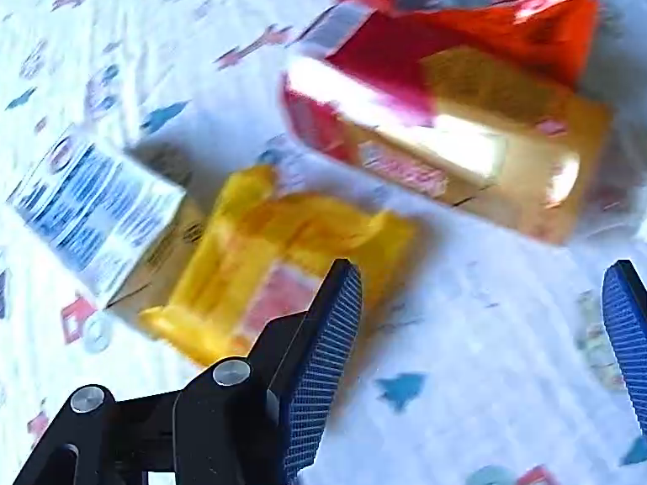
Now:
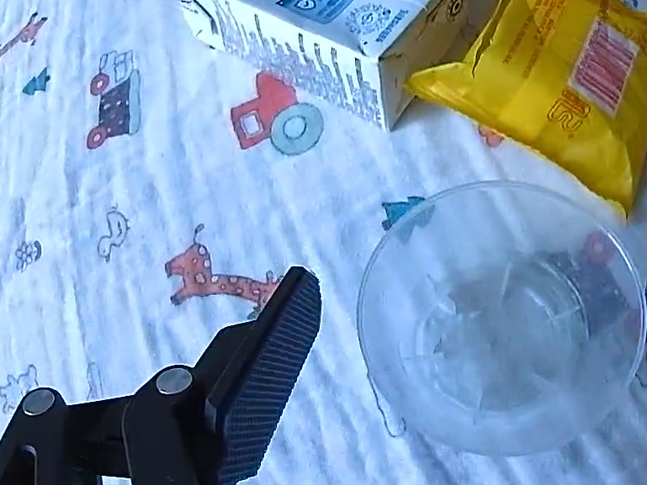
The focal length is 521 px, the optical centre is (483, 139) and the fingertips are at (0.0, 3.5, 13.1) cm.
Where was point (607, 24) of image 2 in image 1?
[288, 264]
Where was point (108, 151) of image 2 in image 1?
out of view
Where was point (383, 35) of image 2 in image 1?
[111, 285]
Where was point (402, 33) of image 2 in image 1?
[125, 281]
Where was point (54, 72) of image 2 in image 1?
out of view
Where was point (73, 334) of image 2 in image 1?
out of view
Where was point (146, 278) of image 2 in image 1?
[17, 431]
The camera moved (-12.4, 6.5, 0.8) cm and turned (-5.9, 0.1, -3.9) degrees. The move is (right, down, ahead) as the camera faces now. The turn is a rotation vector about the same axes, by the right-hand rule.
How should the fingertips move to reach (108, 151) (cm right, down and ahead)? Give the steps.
Same point in image 1: out of view, so can't triangulate
Depth: about 17.6 cm
Right of the camera: about -15.7 cm
Down from the camera: about 0.5 cm
From the fingertips = (right, down, depth) - fingertips = (-15.7, 0.5, 17.6) - (0.0, 3.5, 13.1) = (-15.7, -3.0, 4.5) cm
Between the fingers? no
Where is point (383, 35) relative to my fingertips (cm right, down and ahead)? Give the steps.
Same point in image 1: (111, 285)
Lens distortion: too large to triangulate
Depth: about 16.3 cm
Right of the camera = (x - centre x) * depth / focal length = (383 - 483) * 16.3 / 521 = -3.1 cm
Down from the camera = (y - centre y) * depth / focal length = (35 - 139) * 16.3 / 521 = -3.3 cm
From the fingertips = (right, down, depth) - fingertips = (-3.1, -3.3, 16.3) - (0.0, 3.5, 13.1) = (-3.1, -6.8, 3.2) cm
Between the fingers? no
